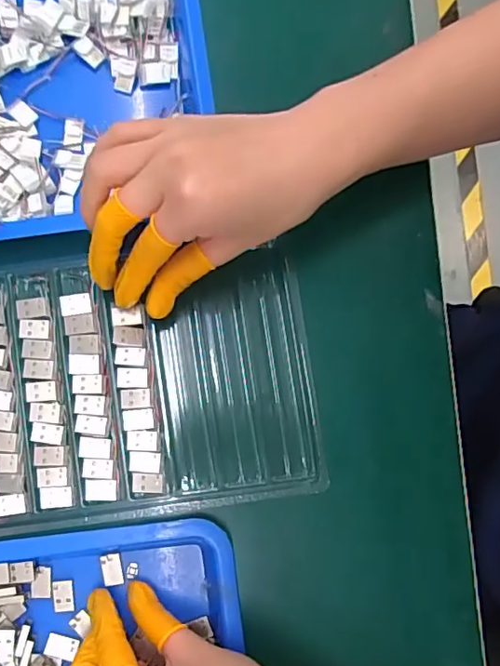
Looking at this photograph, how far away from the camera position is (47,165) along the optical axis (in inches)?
13.51

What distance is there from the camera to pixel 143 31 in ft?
1.22

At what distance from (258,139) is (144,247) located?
76 millimetres

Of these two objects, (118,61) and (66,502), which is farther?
(118,61)

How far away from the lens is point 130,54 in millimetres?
370

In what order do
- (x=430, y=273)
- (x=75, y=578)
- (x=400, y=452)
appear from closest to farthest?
(x=75, y=578) < (x=400, y=452) < (x=430, y=273)

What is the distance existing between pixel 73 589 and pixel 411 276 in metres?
0.28

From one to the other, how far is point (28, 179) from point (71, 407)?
14.5 cm

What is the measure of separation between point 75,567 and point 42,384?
11.2 cm

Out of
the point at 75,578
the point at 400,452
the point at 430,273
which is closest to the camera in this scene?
the point at 75,578

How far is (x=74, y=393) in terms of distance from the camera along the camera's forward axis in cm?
30.5

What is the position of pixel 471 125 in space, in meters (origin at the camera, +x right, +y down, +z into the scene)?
(0.124, -0.113, 0.353)

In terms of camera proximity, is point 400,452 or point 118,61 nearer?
point 400,452

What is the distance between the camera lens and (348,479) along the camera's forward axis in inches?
12.62

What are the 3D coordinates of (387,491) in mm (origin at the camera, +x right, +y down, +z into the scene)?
(82, 99, 318)

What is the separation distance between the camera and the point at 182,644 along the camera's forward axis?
0.24 metres

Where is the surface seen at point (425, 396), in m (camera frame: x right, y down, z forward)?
(0.104, 0.043, 0.333)

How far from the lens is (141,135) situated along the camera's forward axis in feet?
0.94

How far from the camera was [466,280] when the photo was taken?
47.93 inches

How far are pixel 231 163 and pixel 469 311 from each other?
36.5 centimetres

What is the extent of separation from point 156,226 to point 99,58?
160 millimetres

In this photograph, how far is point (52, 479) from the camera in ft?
0.95

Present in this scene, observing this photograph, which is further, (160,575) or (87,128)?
(87,128)
